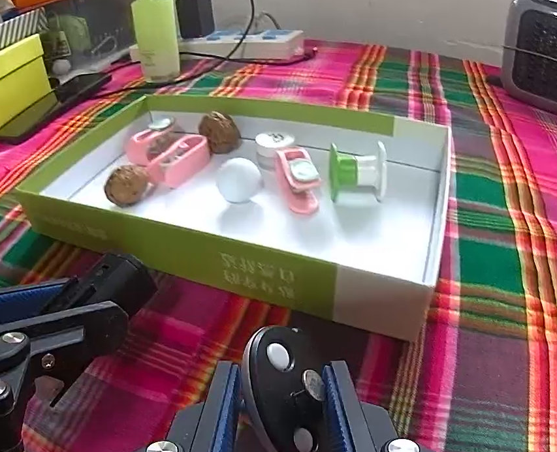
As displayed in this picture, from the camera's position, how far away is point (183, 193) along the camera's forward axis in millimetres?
255

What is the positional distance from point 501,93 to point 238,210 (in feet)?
1.204

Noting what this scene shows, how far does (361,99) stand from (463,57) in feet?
1.185

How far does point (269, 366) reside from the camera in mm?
110

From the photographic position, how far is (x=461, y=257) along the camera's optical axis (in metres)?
0.200

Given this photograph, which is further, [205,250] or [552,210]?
[552,210]

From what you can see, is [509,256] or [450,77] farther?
[450,77]

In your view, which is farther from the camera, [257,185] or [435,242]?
[257,185]

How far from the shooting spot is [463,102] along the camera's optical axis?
1.237 feet

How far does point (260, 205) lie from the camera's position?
240 millimetres

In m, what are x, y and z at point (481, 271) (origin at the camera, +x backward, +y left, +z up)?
(-0.190, -0.106, -0.021)

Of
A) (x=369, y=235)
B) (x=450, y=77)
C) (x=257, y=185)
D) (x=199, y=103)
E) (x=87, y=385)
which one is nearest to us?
(x=87, y=385)

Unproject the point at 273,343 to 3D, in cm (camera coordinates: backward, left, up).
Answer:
(-11.6, 0.2, -3.5)

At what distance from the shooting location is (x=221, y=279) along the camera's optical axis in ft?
0.603

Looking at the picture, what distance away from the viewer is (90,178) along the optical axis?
0.276 m

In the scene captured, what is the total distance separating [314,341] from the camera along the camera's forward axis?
16.6 centimetres

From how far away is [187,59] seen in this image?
0.526 meters

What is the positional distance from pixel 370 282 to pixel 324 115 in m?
0.158

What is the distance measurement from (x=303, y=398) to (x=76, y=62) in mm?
694

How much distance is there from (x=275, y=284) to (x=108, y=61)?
0.613m

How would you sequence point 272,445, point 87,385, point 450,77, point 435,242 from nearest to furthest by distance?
point 272,445 → point 87,385 → point 435,242 → point 450,77

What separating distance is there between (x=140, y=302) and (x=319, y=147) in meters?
0.182

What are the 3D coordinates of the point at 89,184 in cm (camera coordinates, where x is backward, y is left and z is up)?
(-27.4, 13.9, 3.4)
